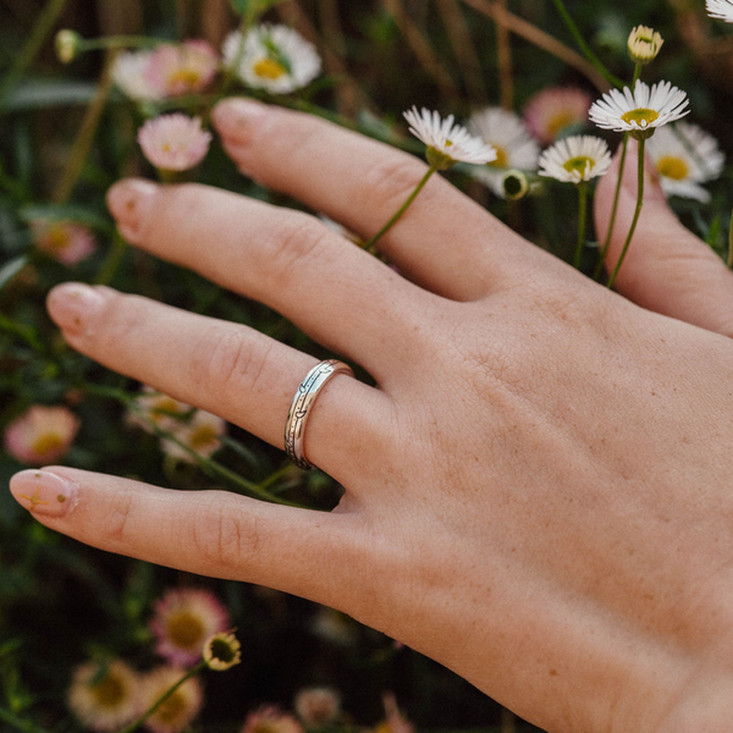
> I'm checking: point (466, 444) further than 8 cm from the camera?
yes
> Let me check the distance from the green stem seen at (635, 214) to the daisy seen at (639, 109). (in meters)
~0.018 m
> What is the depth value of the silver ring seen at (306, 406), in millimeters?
~209 mm
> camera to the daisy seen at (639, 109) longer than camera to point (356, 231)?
no
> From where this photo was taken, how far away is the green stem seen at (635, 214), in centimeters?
~19.6 cm
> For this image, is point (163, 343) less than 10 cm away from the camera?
no
